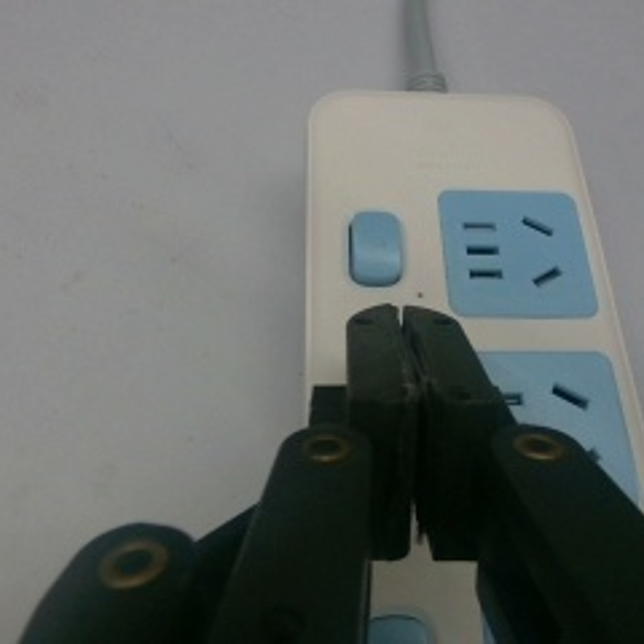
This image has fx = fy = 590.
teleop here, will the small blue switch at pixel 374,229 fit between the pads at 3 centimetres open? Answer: Yes
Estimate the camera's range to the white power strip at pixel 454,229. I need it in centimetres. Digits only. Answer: 13.7
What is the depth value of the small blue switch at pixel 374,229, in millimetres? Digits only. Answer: 133
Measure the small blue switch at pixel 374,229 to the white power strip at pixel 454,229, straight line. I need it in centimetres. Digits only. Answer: 1.9
